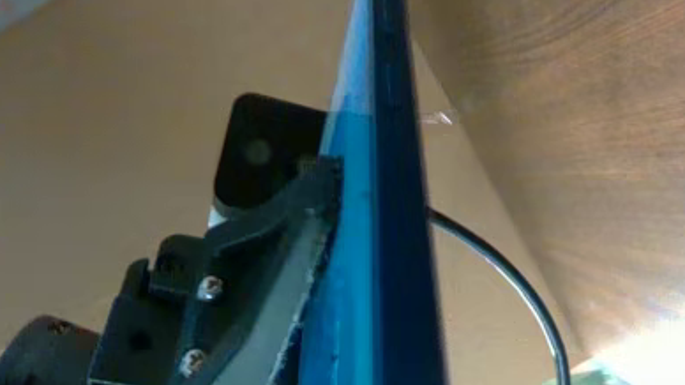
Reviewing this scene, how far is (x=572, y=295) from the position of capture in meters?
0.719

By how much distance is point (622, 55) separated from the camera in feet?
1.165

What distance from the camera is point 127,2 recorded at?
0.817 metres

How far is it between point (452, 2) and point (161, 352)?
0.509 meters

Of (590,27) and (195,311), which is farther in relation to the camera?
(590,27)

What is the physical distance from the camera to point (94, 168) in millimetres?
820

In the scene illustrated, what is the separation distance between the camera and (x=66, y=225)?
32.38 inches

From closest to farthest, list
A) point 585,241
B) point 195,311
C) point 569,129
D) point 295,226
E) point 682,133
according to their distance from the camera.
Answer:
point 295,226, point 195,311, point 682,133, point 569,129, point 585,241

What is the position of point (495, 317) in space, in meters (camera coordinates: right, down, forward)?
(0.219, 0.179, 0.819)

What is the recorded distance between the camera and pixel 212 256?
0.510ft

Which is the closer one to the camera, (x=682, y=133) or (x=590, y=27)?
(x=682, y=133)

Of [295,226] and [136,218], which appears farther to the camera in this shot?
[136,218]

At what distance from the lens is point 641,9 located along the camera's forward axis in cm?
31.5

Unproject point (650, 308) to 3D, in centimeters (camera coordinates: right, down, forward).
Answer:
(27.6, 10.4, 50.9)

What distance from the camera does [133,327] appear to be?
17.2 cm

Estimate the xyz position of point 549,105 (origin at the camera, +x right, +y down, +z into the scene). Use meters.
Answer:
(0.177, -0.074, 0.493)

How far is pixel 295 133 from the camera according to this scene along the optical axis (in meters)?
0.212

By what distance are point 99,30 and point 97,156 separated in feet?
0.582

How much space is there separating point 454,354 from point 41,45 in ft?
2.422

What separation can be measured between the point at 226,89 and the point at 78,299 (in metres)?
0.374

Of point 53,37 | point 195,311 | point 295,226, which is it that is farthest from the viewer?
point 53,37

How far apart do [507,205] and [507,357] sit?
22.1 centimetres

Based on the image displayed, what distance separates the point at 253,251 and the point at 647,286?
17.86 inches
